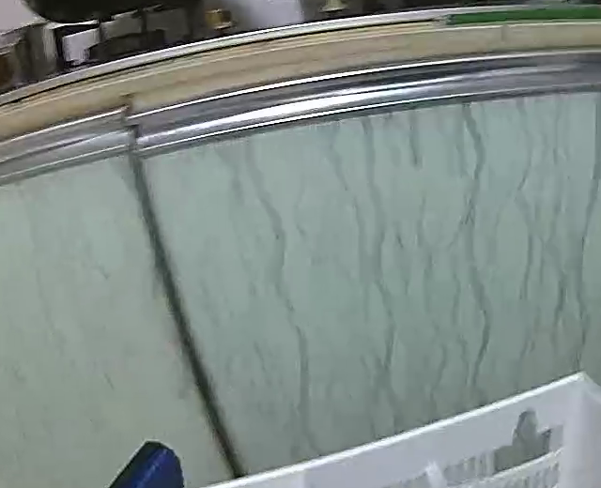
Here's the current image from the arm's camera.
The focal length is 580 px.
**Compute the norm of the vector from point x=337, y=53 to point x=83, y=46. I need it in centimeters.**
48.4 cm

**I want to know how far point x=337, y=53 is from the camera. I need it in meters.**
0.460 m

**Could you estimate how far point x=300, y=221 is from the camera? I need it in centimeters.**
51.4 cm

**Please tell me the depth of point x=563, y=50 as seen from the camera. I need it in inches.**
17.6 in

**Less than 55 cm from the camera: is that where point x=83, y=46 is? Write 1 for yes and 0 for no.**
0

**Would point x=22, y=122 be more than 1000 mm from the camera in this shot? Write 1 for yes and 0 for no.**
0

